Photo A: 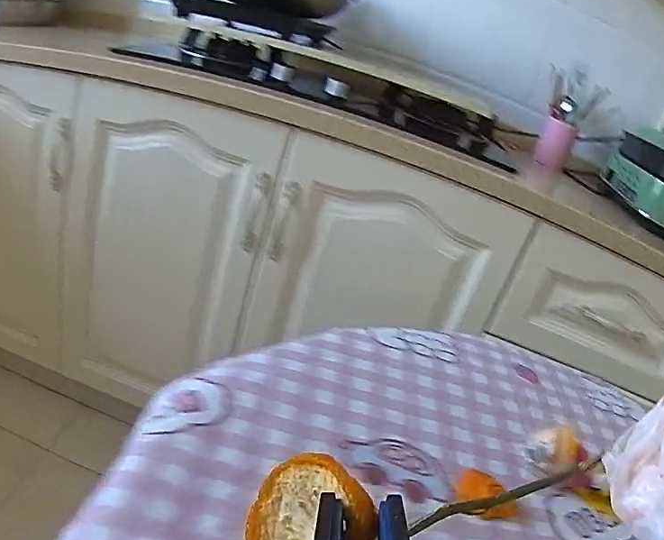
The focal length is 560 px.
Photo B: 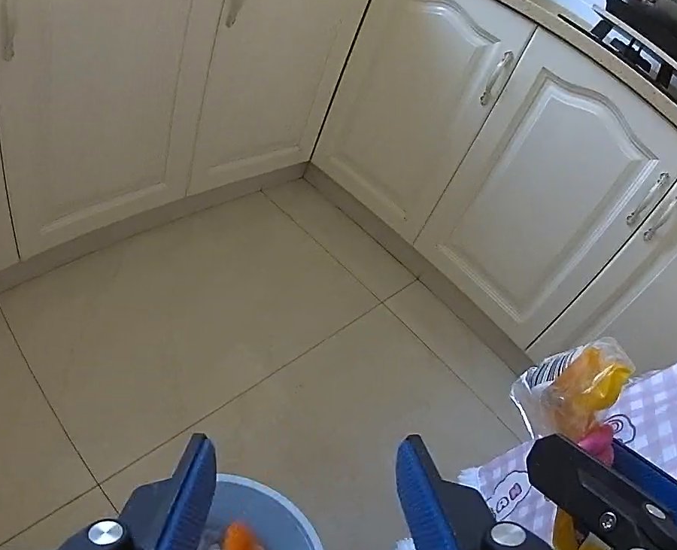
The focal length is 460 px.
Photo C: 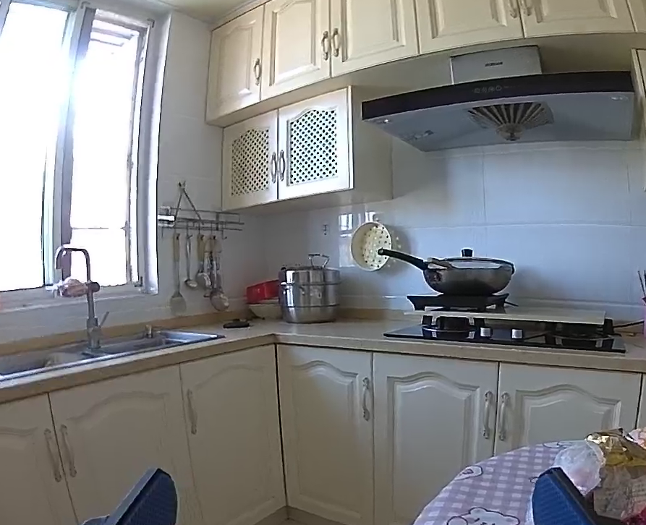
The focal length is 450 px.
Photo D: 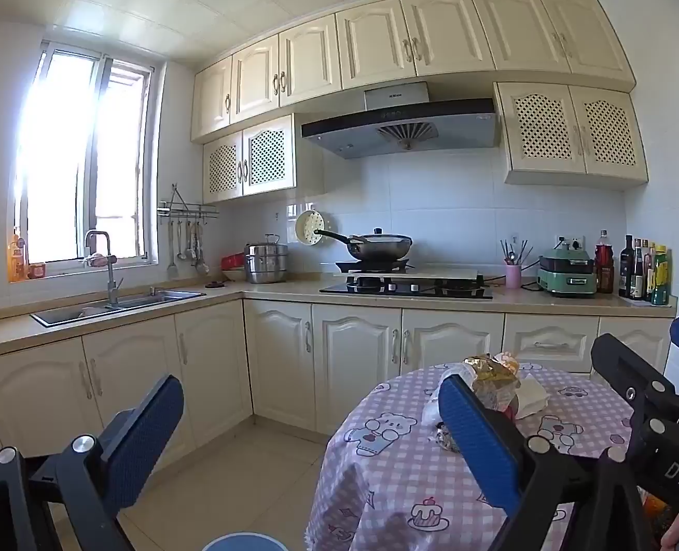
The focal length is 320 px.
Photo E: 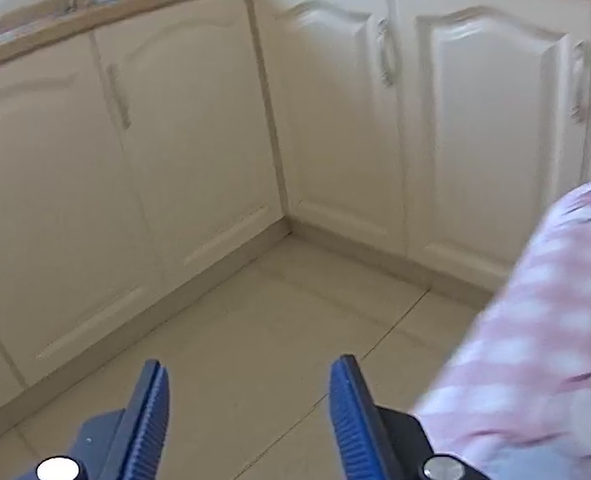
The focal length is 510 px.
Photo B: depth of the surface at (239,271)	107.0 centimeters
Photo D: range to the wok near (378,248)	148.3 centimeters
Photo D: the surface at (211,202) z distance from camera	197.9 centimeters
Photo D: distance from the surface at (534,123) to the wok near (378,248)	96.7 centimeters
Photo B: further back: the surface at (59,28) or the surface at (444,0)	the surface at (444,0)
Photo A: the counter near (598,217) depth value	82.3 centimeters
